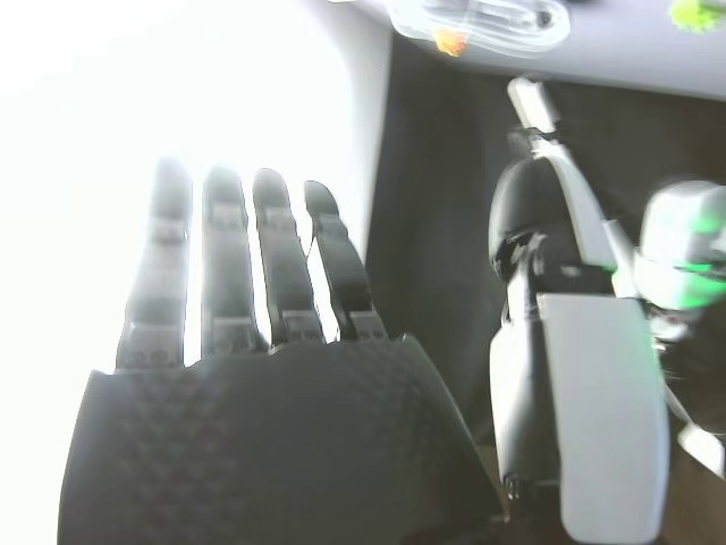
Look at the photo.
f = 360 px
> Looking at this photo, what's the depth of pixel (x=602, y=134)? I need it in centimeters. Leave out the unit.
73.0
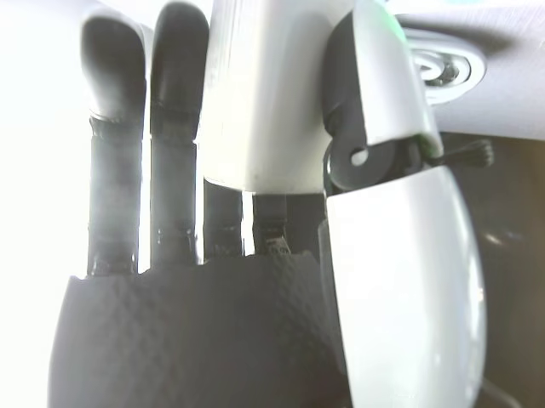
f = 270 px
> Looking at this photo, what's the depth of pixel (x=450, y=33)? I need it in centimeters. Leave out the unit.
18.7
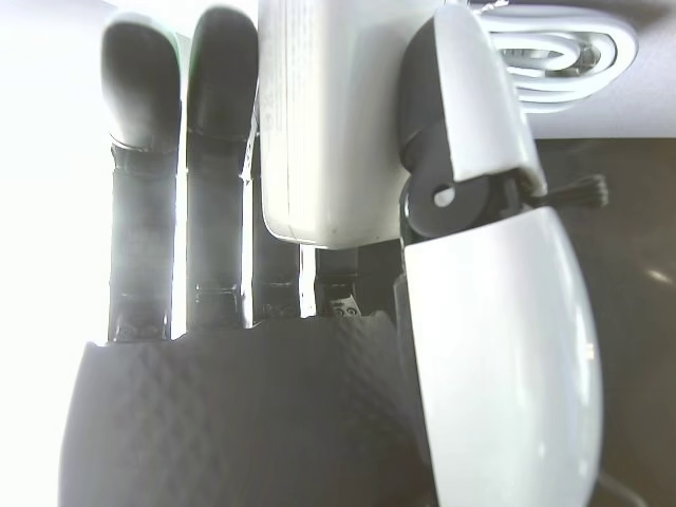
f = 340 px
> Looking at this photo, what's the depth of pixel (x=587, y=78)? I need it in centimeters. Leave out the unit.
20.7
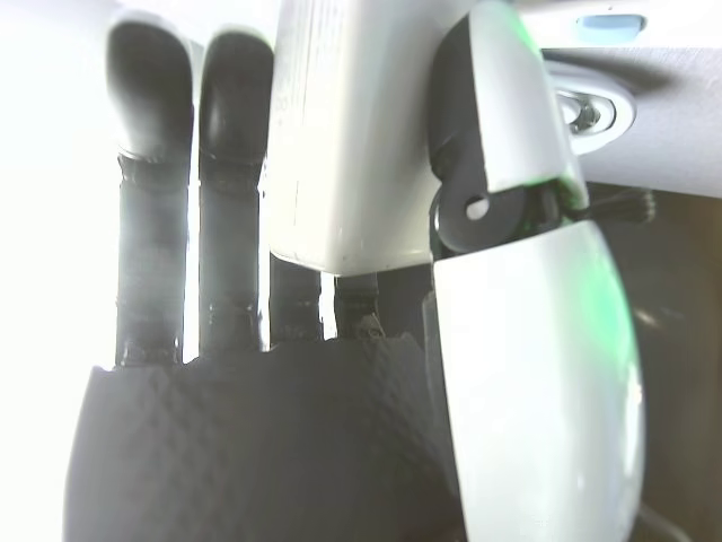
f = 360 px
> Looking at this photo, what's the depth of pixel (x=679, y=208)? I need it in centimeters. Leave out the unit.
56.1
